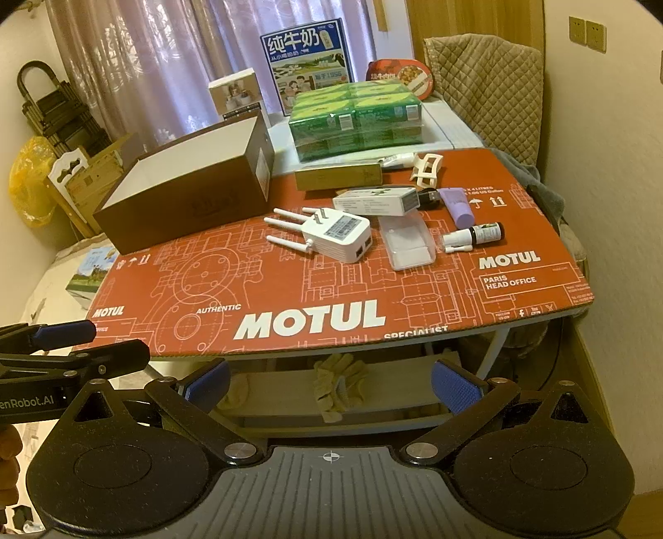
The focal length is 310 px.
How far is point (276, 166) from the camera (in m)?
0.633
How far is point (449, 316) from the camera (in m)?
0.319
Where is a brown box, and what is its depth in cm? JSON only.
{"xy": [208, 178], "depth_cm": 45.2}
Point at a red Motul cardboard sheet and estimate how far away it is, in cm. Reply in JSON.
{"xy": [217, 290], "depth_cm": 41.8}
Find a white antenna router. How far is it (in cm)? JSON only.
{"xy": [337, 234], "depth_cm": 39.2}
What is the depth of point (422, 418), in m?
0.698
